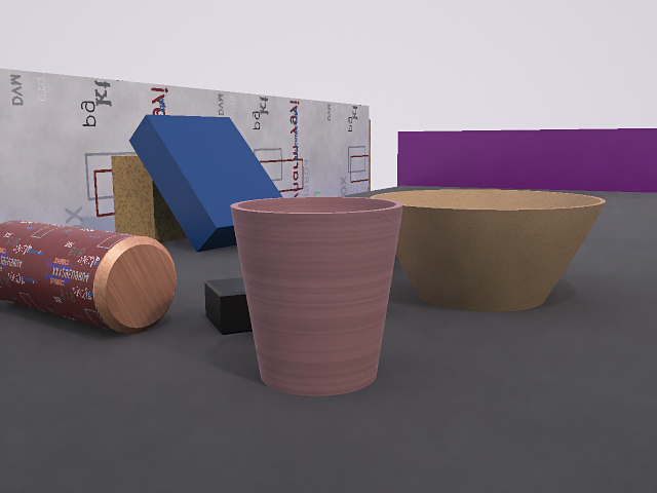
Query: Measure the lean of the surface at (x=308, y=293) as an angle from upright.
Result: 8°.
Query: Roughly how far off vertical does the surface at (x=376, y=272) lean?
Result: 8°.
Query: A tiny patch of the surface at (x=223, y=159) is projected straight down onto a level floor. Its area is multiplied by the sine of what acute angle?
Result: 41°.
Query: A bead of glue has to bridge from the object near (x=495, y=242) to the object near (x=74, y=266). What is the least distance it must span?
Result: 127 millimeters.
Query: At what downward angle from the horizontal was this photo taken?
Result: 9°.
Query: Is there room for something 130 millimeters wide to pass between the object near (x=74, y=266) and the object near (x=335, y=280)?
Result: No.
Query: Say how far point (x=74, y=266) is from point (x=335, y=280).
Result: 163 millimeters.
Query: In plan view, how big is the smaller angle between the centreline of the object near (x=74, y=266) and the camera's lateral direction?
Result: 37°.
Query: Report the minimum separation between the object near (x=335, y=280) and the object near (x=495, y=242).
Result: 69 millimeters.
